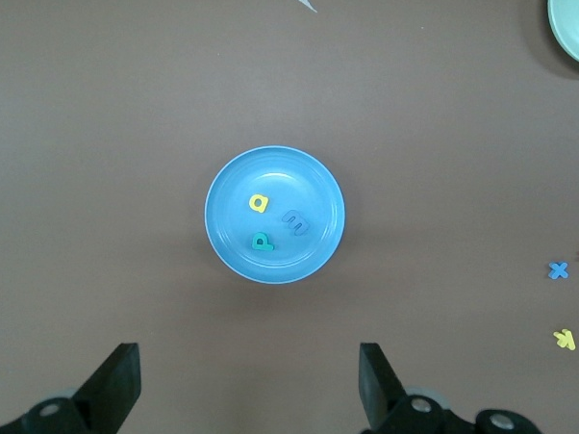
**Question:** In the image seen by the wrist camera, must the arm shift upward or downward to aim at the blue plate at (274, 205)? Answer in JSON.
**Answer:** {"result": "up"}

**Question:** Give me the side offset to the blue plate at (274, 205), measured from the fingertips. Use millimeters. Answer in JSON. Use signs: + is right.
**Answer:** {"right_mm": 10}

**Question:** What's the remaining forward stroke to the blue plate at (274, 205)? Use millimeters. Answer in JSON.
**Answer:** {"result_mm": 387}

